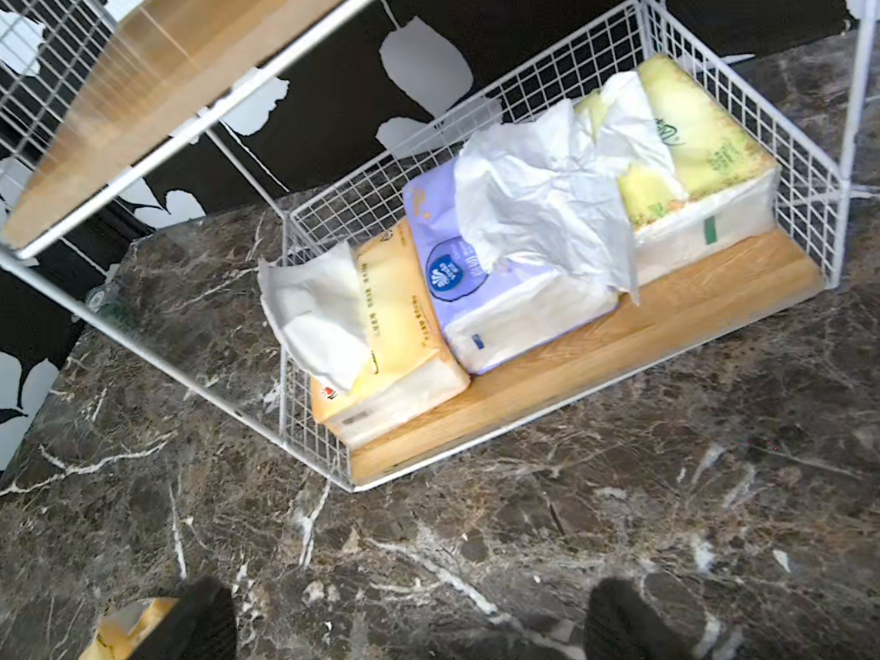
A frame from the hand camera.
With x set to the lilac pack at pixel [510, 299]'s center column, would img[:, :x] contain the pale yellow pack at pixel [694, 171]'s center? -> no
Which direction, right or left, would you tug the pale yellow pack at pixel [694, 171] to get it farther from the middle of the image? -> right
